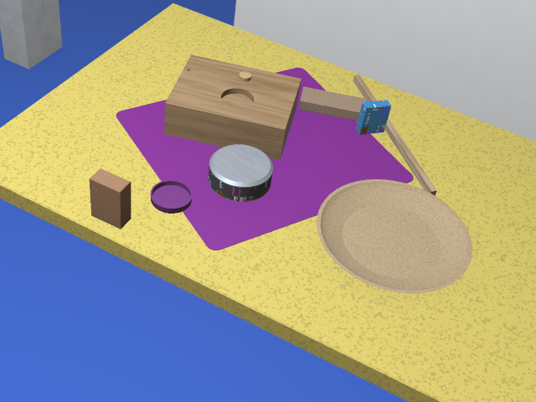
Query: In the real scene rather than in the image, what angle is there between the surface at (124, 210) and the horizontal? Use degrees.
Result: 90°
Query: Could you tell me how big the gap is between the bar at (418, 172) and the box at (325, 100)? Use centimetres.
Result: 0.8 cm
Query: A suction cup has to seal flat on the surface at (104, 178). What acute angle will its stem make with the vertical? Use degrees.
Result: 1°
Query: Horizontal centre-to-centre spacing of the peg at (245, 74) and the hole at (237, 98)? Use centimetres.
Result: 5.2 cm
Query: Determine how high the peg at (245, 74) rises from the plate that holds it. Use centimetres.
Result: 0.6 cm
